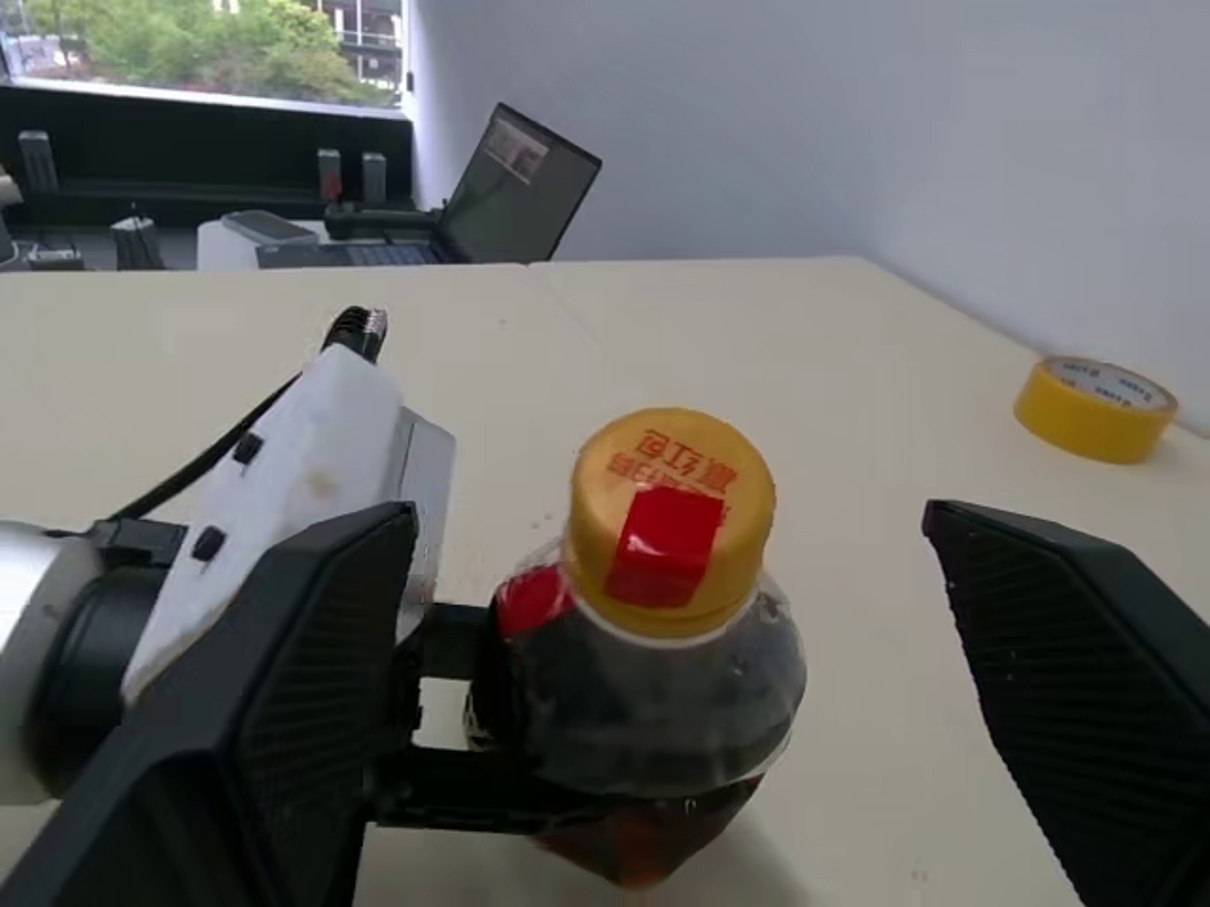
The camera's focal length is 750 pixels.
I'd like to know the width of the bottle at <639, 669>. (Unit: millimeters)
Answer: 56 mm
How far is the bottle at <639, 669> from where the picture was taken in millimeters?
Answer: 119 mm
